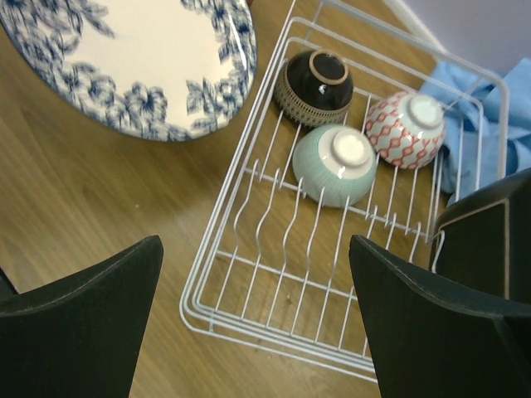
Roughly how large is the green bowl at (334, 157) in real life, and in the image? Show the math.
Actual size ≈ 10.3 cm
Opposite edges: (317, 128), (354, 202)
Size in pixels = √((354 - 317)² + (202 - 128)²) = 83 px
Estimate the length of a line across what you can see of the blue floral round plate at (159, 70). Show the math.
Actual size ≈ 18.5 cm
Opposite edges: (35, 70), (255, 70)
Size in pixels = 255 - 35 = 220 px
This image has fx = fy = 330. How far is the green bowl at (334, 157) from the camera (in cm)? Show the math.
Distance from the camera = focal length × actual size / size in pixels = 330 × 10.3 / 83 = 41.0 cm
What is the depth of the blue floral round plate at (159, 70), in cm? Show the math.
Distance from the camera = focal length × actual size / size in pixels = 330 × 18.5 / 220 = 27.8 cm
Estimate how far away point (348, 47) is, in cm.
53.4
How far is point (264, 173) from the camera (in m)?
0.434
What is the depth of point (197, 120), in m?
0.298
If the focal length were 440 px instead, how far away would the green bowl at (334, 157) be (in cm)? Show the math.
Distance from the camera = focal length × actual size / size in pixels = 440 × 10.3 / 83 = 54.6 cm
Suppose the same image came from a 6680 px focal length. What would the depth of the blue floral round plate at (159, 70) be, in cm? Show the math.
Distance from the camera = focal length × actual size / size in pixels = 6680 × 18.5 / 220 = 561.7 cm
